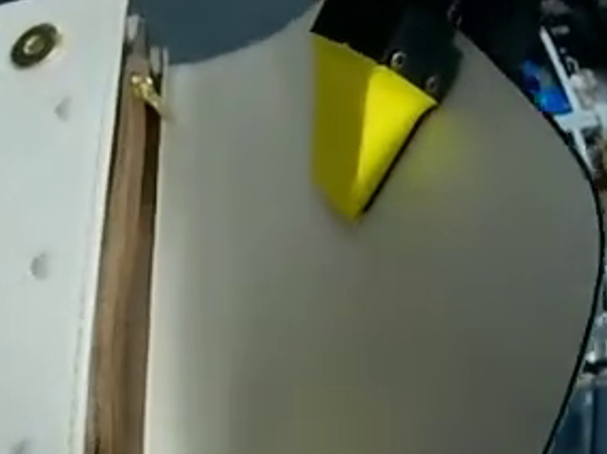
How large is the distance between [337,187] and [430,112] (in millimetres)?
30

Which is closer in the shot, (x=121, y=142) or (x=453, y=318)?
(x=453, y=318)

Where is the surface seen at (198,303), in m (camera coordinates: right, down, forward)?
(-0.030, 0.022, 0.128)

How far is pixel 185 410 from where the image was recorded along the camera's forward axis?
0.116 meters

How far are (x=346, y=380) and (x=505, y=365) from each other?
0.133ft

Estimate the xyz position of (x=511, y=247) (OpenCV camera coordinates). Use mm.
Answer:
(41, 2, 83)

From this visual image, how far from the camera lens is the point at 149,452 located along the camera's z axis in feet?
0.363

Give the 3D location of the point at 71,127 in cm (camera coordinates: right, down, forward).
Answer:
(-6.2, -3.0, 11.3)

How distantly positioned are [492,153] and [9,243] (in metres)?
0.116

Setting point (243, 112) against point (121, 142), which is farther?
point (243, 112)

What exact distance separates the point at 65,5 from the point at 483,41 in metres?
0.124

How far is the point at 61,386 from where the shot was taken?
3.52 inches

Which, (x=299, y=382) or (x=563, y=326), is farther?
(x=299, y=382)

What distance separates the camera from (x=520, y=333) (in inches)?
3.05

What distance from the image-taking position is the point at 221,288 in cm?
12.9

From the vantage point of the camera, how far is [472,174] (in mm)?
92

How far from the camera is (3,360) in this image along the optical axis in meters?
0.089

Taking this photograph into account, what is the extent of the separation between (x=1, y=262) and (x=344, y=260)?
0.289 ft

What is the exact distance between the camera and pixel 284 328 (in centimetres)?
11.9

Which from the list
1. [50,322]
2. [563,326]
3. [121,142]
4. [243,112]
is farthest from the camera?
[243,112]

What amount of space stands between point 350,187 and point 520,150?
42mm

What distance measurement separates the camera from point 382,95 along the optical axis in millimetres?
94

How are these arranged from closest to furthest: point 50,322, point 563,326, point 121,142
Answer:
point 563,326 < point 50,322 < point 121,142
